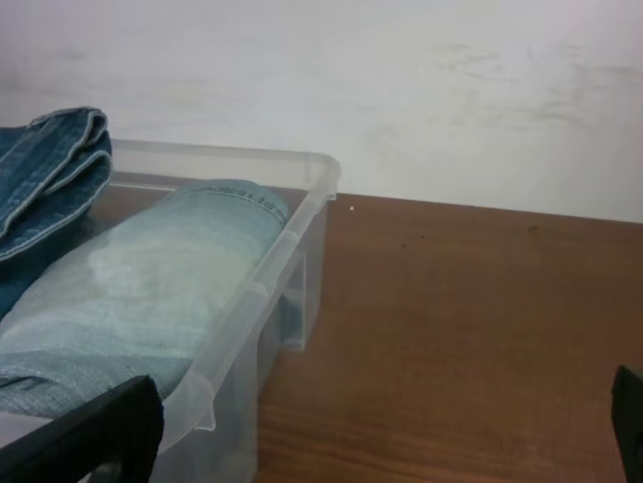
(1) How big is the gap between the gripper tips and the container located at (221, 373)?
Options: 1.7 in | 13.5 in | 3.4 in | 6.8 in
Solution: 3.4 in
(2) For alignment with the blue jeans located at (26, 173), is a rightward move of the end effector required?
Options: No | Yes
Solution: No
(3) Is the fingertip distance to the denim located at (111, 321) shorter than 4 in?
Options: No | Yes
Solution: No
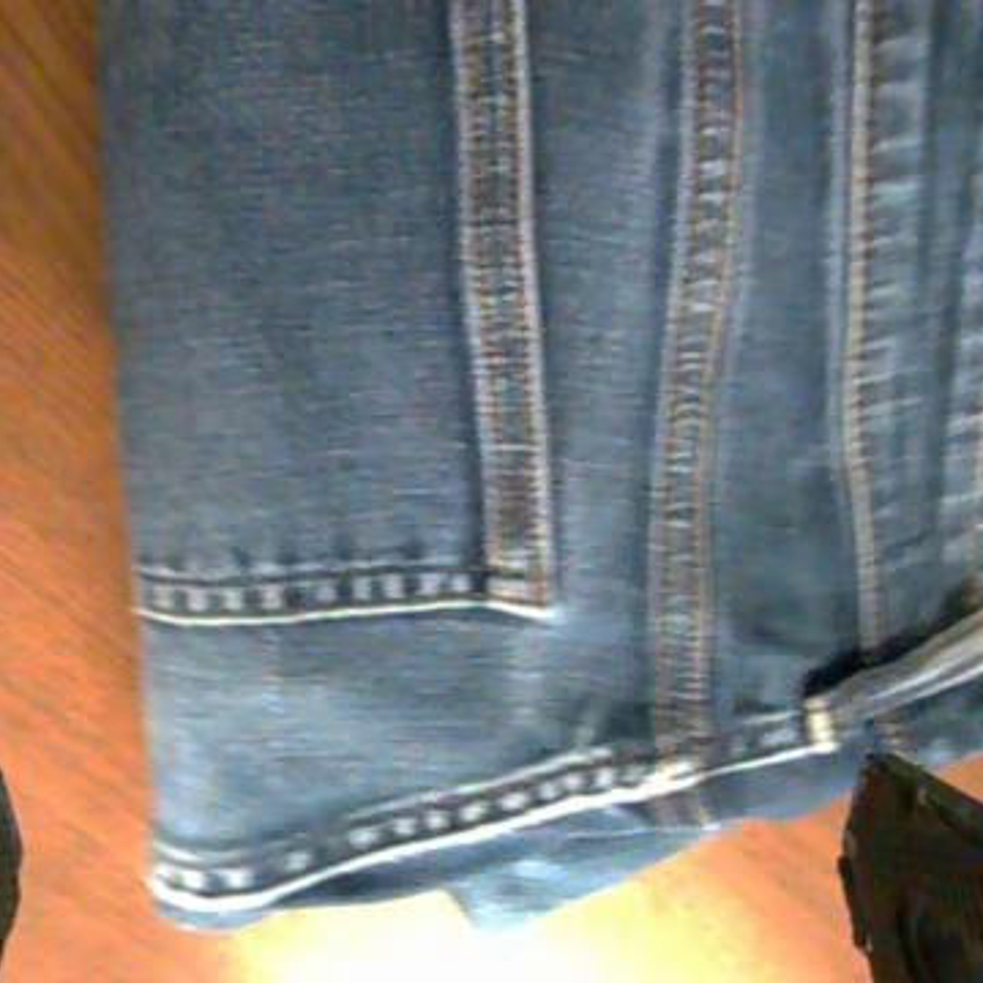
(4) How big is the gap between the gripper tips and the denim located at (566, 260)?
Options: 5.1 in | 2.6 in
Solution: 5.1 in
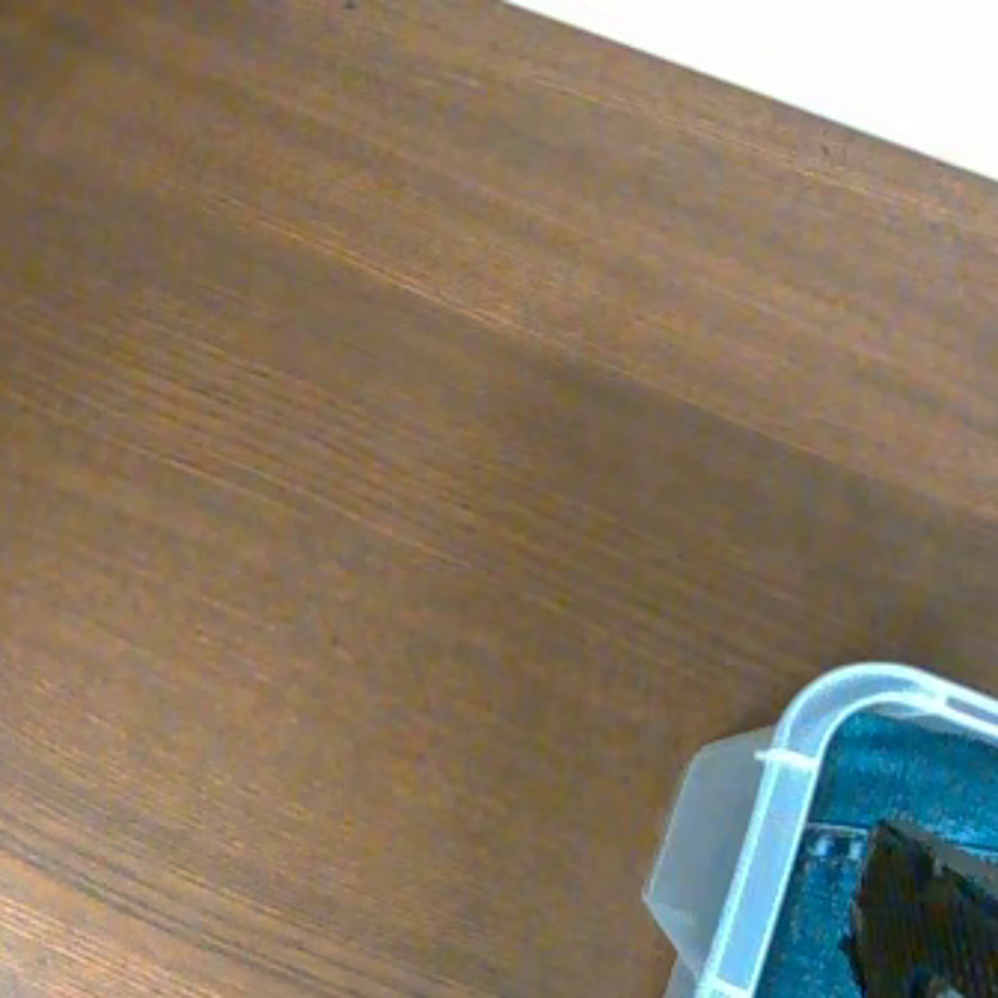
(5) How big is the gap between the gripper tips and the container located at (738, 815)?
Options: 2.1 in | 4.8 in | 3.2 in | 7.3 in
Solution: 7.3 in
